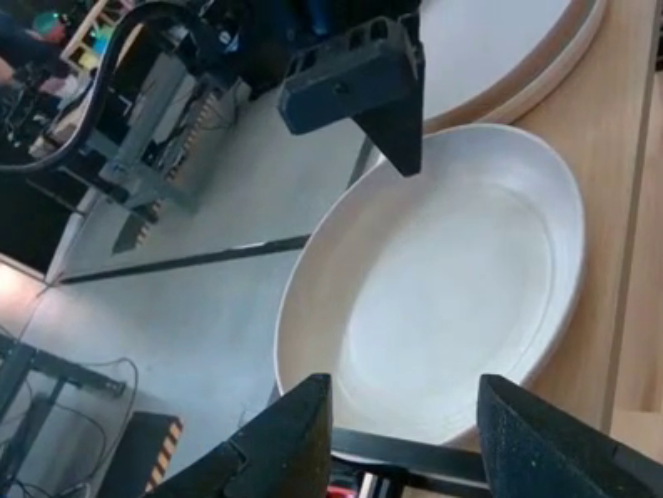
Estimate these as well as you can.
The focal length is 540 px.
Question: Give the horizontal offset in the image from the fingertips to the off-white plate located at (428, 303). Measure in centimeters. Return JSON. Count left as positive.
Answer: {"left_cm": -2.7}

Question: How far ahead of the fingertips is the off-white plate located at (428, 303), measured along the gripper's pointing direction? Measure in centimeters. Return JSON.
Answer: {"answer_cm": 19.8}

